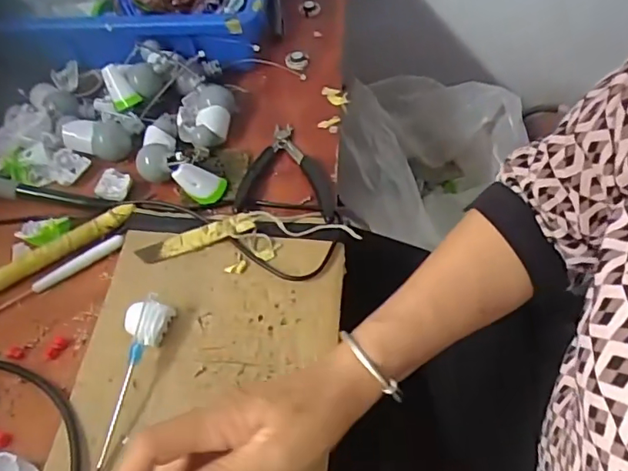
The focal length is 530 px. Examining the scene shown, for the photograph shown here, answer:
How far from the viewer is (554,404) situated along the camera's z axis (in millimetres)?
314

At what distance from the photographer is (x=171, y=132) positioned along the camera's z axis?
50.8 cm

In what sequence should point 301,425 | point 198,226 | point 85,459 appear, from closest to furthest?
point 301,425
point 85,459
point 198,226

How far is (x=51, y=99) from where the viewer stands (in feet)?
1.718

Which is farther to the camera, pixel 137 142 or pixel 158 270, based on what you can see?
pixel 137 142

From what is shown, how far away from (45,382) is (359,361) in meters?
0.246

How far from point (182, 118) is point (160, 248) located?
14.3 centimetres

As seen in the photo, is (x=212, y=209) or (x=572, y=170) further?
(x=212, y=209)

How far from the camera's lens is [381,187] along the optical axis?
2.290ft

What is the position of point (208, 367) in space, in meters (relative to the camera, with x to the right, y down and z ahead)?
(-0.078, 0.098, 0.393)

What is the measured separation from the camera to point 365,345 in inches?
12.37

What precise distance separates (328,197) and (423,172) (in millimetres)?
511

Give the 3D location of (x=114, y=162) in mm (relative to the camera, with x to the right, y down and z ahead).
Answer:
(-193, -70, 515)

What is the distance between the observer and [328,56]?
22.98 inches

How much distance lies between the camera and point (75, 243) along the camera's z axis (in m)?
0.457

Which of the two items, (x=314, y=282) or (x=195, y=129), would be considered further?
(x=195, y=129)

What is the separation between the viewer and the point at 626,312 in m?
0.196

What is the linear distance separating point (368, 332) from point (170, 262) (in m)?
0.200

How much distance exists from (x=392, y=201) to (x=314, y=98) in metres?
0.202

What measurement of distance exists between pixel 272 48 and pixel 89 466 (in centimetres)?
42.8

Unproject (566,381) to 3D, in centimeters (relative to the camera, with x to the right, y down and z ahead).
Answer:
(14.8, 8.6, 31.3)

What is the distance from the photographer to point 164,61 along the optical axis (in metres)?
0.516

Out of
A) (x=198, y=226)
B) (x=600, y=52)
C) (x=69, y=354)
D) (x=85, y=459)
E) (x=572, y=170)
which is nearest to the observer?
(x=572, y=170)
